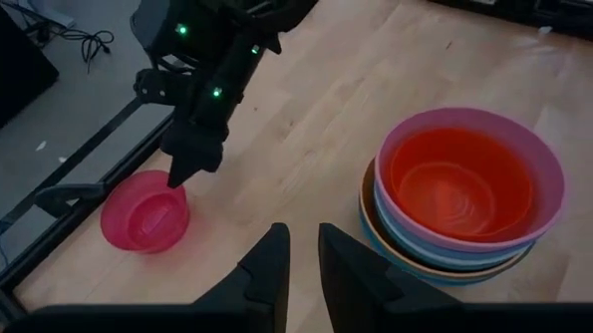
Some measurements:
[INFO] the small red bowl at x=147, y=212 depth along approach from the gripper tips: 33 centimeters.
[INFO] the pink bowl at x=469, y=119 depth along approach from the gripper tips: 23 centimeters.
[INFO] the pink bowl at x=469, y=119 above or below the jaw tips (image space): Above.
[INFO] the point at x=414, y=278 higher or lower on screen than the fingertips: Lower.
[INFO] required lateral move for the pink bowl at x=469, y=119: Right.
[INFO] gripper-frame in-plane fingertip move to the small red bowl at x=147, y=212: 20 centimeters to the left, 15 centimeters down.
